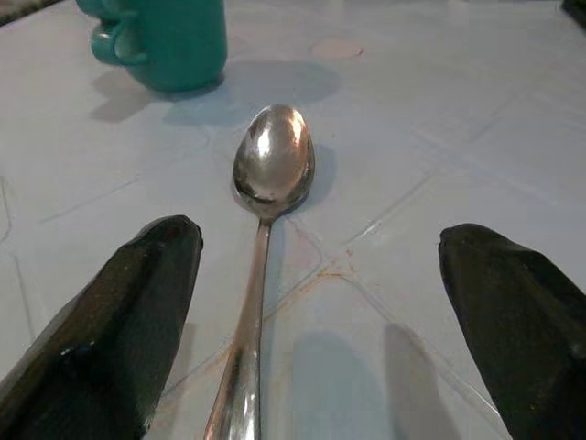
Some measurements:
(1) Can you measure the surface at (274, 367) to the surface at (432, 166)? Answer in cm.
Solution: About 13.8 centimeters.
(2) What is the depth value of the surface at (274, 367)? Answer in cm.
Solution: About 12.1 centimeters.
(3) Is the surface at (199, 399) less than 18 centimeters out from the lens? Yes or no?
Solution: Yes.
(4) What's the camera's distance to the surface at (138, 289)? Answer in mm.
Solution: About 65 millimeters.
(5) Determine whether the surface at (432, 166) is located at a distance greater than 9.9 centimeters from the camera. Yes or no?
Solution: Yes.
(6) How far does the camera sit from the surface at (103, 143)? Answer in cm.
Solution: About 22.1 centimeters.
